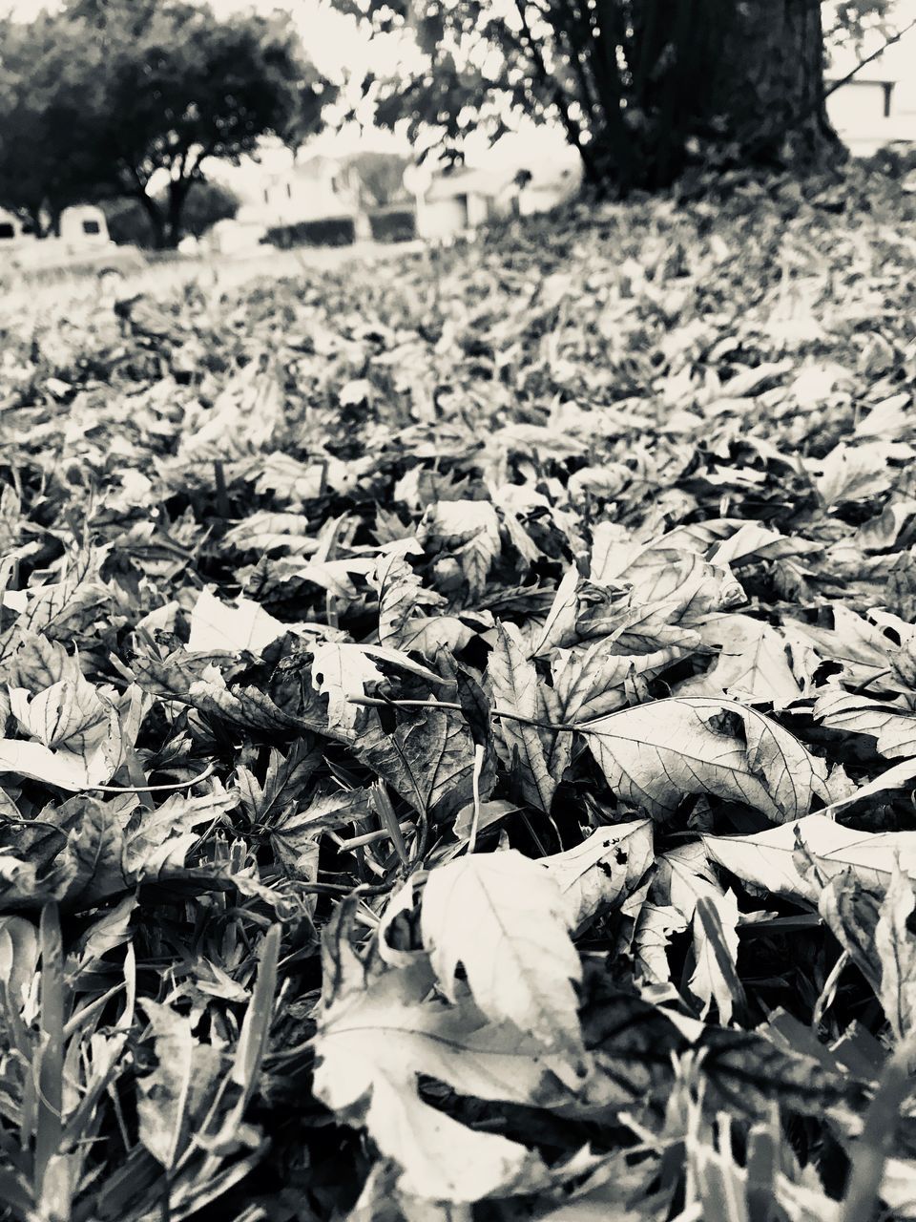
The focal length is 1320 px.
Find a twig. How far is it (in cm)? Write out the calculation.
Position in the image: (457, 707)
Opposite edges: (347, 698), (596, 729)
Span in pixels = sqrt((596 - 347)**2 + (729 - 698)**2) = 251 px
Real span ~ 8.4 cm
Distance = focal length * real span / span in pixels = 1320 * 8.4 / 251 = 44.2 cm
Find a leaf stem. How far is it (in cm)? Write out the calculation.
Position in the image: (148, 786)
Opposite edges: (79, 792), (212, 775)
Span in pixels = sqrt((212 - 79)**2 + (792 - 775)**2) = 134 px
Real span ~ 4.4 cm
Distance = focal length * real span / span in pixels = 1320 * 4.4 / 134 = 43.3 cm
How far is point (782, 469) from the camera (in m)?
0.512
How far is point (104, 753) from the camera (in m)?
0.446
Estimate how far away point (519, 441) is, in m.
0.520
